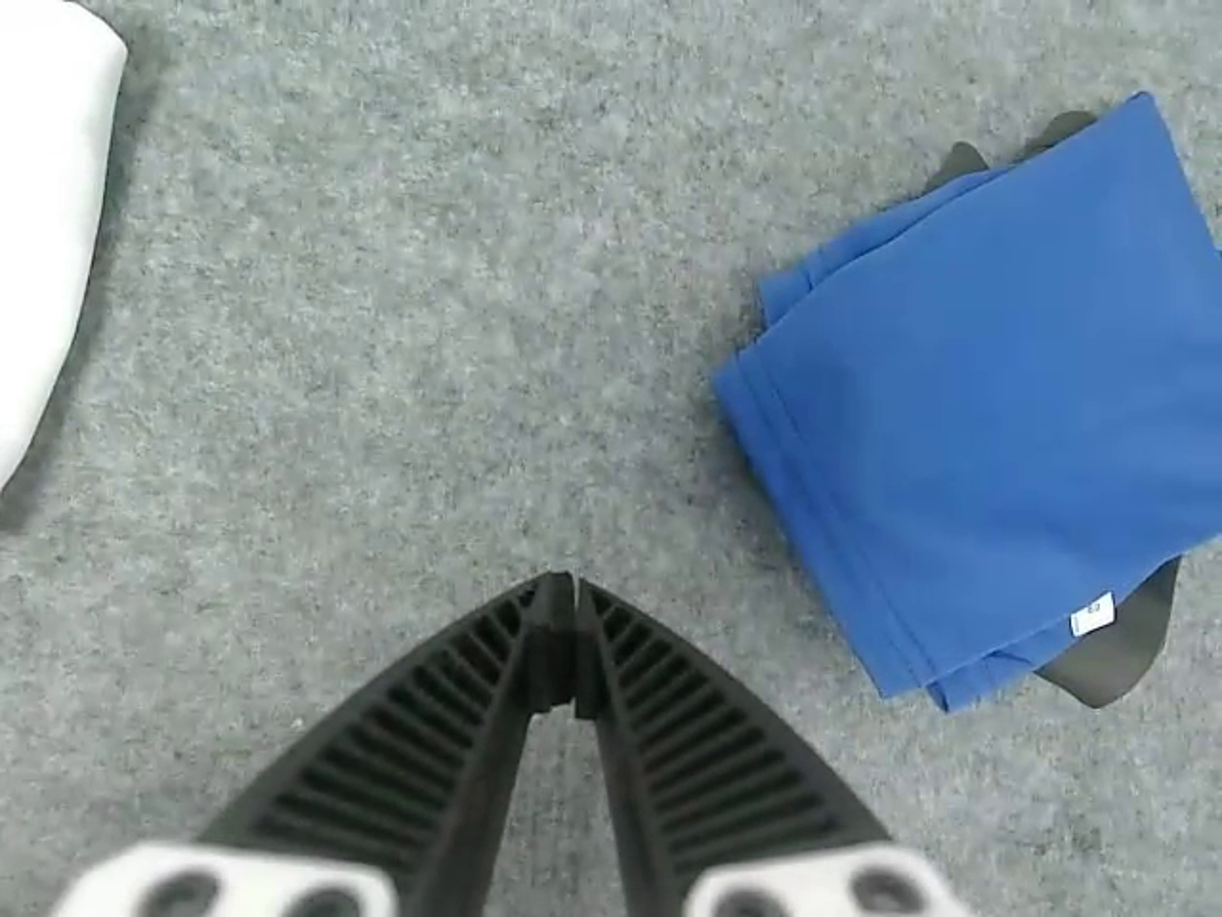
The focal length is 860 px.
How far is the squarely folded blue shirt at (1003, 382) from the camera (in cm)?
27.5
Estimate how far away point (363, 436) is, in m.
0.262
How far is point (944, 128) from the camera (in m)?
0.317
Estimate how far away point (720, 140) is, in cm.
29.6
